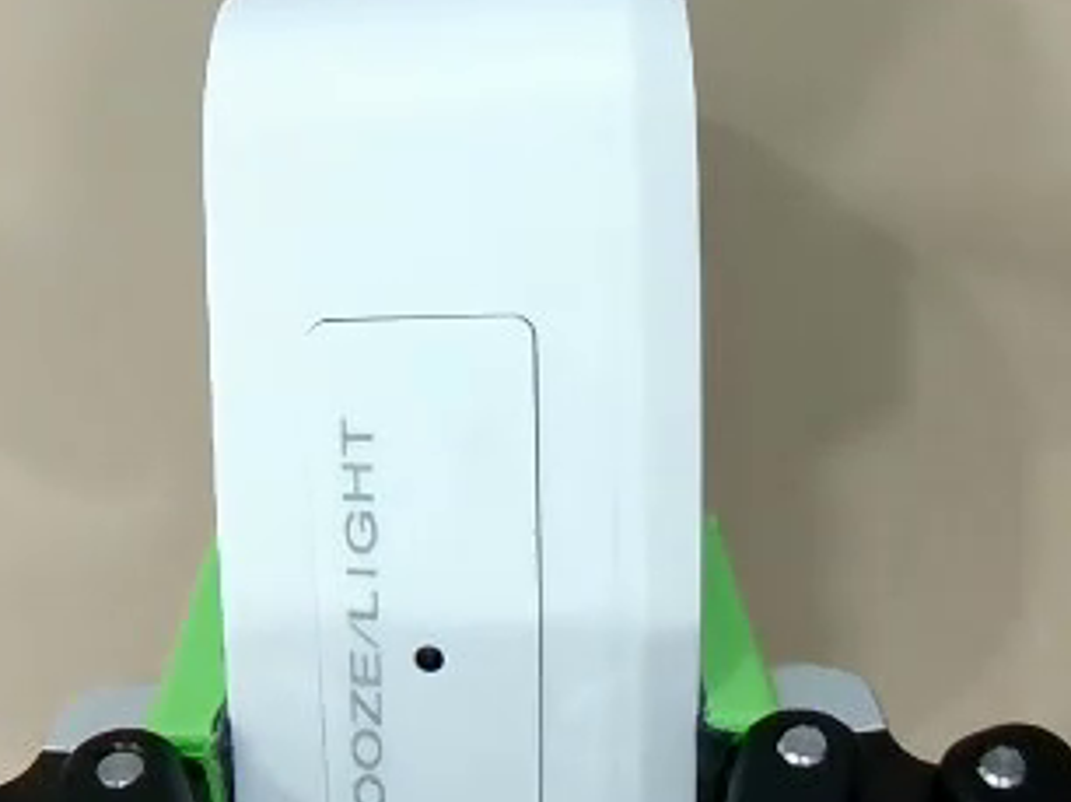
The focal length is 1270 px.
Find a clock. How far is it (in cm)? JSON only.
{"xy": [449, 544], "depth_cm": 11.4}
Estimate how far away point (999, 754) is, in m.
0.097
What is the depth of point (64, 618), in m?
0.193
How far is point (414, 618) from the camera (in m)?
0.114
